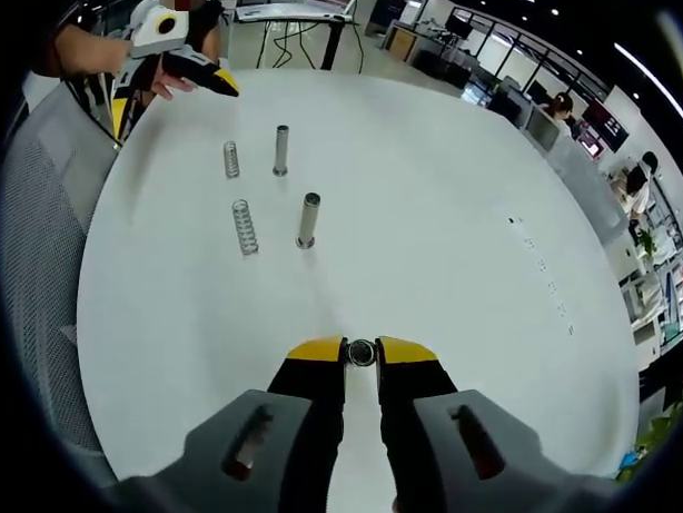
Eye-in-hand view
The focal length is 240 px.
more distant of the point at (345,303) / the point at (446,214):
point at (446,214)
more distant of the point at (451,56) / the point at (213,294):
point at (451,56)
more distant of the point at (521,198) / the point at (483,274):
point at (521,198)
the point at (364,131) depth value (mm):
346
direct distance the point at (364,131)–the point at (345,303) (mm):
289
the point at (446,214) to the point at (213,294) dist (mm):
282
